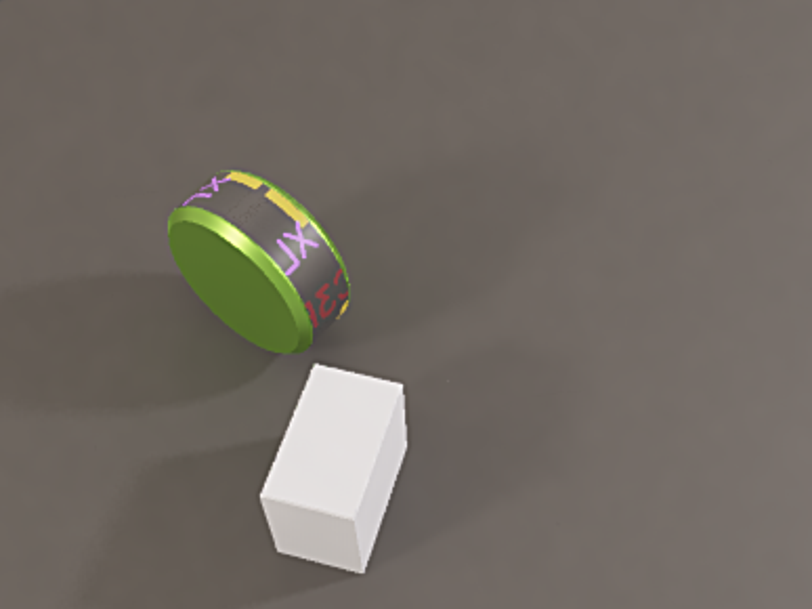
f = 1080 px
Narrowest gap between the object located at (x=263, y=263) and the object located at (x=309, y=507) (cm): 2.5
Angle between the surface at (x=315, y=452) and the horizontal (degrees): 0
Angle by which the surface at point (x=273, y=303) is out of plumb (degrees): 1
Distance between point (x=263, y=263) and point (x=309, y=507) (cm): 10.7
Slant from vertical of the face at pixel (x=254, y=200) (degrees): 86
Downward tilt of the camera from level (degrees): 53
